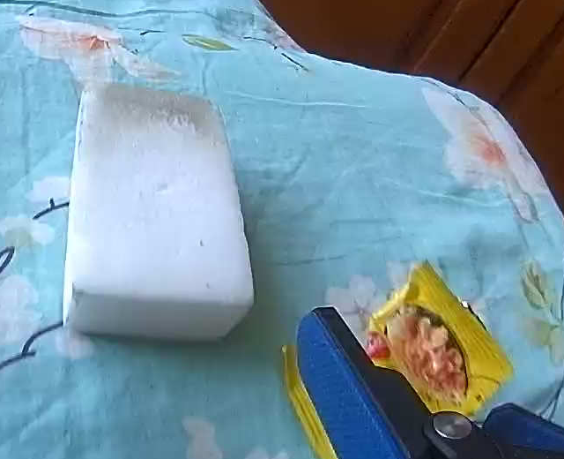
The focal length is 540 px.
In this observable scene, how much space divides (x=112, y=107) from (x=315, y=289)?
3.60 inches

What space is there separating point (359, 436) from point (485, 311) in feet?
0.496

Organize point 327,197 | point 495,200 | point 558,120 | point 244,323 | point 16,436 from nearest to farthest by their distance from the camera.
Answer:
point 16,436 → point 244,323 → point 327,197 → point 495,200 → point 558,120

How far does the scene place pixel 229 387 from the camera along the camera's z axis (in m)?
0.158

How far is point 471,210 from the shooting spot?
25.5 cm

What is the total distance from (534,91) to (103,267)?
0.630m

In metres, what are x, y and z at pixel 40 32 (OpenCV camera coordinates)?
(-0.097, -0.081, 0.202)

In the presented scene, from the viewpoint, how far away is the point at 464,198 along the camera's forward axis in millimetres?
258

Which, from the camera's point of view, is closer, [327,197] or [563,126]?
[327,197]

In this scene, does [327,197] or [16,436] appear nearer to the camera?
[16,436]

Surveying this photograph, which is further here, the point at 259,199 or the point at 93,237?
the point at 259,199

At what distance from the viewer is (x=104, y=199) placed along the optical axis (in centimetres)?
14.9

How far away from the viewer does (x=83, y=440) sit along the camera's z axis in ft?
0.430

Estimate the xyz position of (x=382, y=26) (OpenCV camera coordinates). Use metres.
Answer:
(0.138, -0.251, 0.677)

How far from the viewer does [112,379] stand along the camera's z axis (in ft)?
0.472

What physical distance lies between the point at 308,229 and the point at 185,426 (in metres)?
0.087

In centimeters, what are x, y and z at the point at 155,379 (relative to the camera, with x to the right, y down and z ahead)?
(-3.4, 4.2, 15.0)

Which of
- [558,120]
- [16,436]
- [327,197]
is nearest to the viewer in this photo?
[16,436]

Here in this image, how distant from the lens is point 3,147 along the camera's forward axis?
165mm

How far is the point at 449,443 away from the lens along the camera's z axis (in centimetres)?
7.9

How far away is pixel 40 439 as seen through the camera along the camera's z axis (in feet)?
0.412

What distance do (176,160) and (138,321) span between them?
5.1cm

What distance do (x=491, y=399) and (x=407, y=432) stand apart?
136 millimetres
